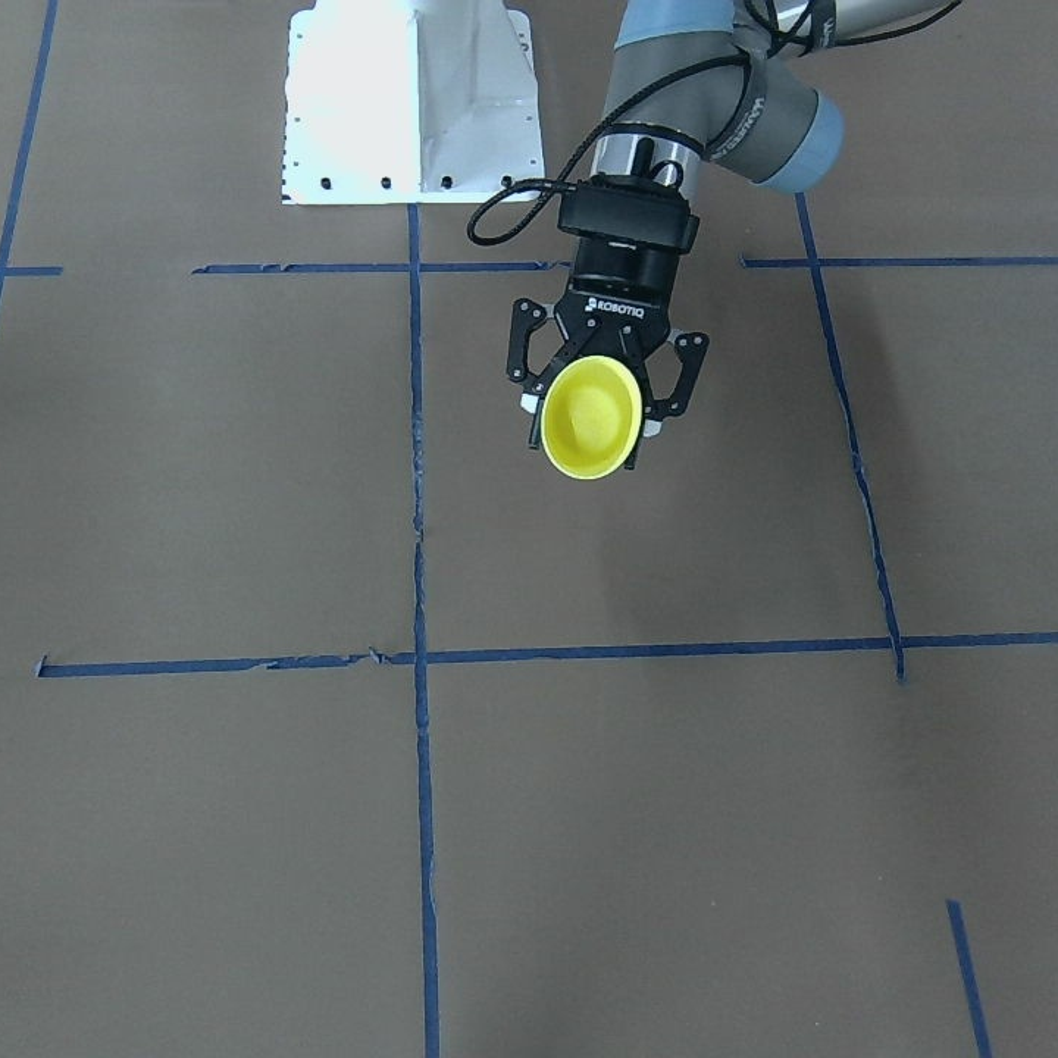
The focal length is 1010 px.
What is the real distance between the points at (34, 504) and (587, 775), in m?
0.523
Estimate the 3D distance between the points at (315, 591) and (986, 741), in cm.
56.4
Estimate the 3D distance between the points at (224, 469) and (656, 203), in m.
0.455
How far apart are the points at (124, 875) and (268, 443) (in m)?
0.378
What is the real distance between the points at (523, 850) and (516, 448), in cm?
35.0
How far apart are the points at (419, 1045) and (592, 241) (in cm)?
57.6
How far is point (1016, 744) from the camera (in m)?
0.824
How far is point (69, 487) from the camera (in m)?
0.881
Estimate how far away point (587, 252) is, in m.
0.701
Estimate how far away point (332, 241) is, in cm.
100.6
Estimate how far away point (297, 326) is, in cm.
96.4
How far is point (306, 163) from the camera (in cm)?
102.7
